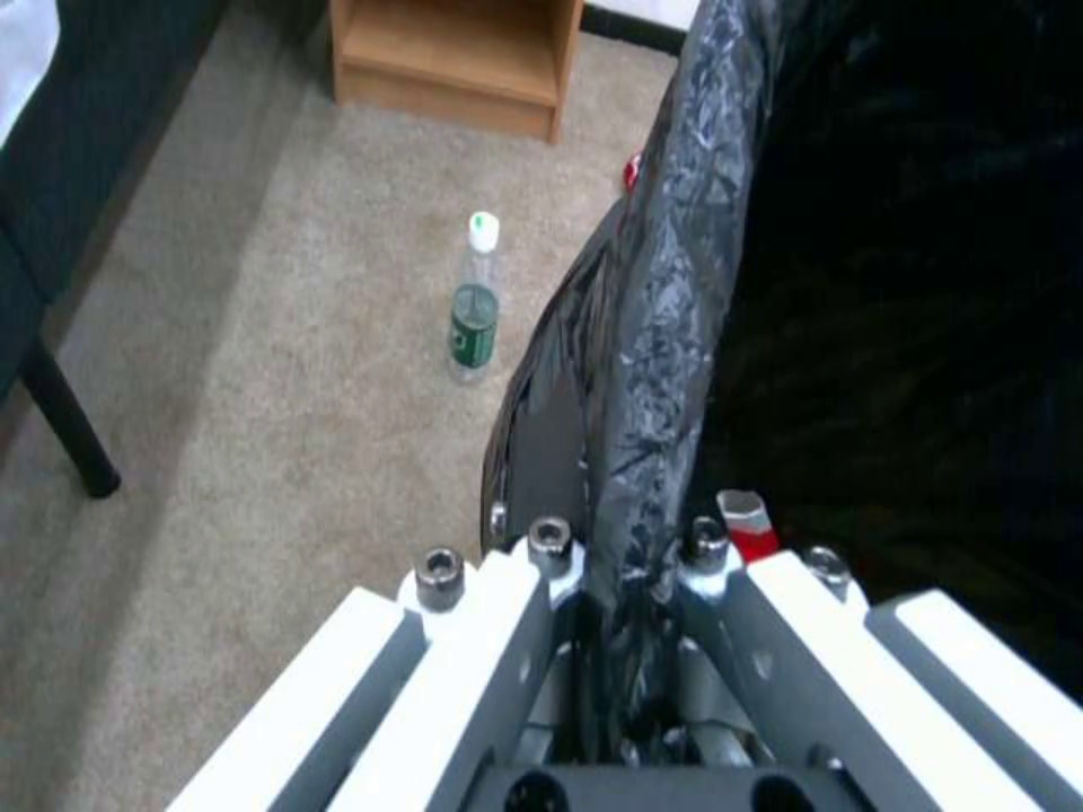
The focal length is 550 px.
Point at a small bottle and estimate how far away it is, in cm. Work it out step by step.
Position in the image: (475, 306)
Edge pixels: (455, 295), (498, 300)
Apparent size = √((498 − 455)² + (300 − 295)²) = 43 px
Real size ≈ 5.0 cm
Distance = focal length × real size ÷ apparent size = 550 × 5.0 ÷ 43 = 64.0 cm
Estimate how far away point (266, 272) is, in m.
0.720
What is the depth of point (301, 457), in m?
0.608
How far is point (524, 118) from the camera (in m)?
1.001
